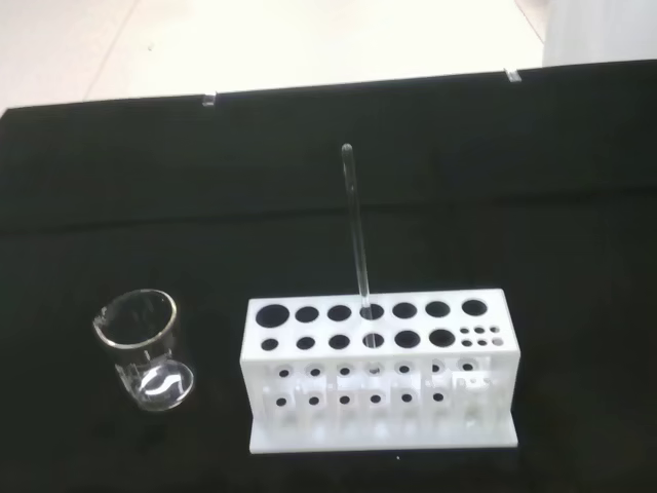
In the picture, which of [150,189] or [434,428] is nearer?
[434,428]

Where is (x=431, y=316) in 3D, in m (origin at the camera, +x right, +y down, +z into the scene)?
(0.086, 0.060, 0.537)

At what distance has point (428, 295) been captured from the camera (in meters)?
0.556

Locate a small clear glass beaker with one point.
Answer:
(147, 349)

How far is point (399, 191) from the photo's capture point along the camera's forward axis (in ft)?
2.711

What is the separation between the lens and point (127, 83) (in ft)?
7.476

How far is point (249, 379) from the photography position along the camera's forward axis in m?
0.535

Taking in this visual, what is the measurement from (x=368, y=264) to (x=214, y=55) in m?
1.903

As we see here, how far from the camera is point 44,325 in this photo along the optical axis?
26.95 inches

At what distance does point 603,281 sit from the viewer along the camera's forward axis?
681 millimetres

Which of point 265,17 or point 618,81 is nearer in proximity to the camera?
point 618,81

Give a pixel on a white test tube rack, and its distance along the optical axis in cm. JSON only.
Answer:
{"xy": [380, 369], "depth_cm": 52.9}

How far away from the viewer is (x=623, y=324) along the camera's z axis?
0.635 m

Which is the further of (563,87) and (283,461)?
(563,87)

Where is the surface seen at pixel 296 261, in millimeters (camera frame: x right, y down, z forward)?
(-42, 17, 736)

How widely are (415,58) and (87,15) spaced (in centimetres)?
149.6

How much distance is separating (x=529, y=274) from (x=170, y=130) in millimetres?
590

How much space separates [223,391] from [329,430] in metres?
0.114

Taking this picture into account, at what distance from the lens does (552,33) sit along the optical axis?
173.1cm

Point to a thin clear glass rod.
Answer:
(355,231)
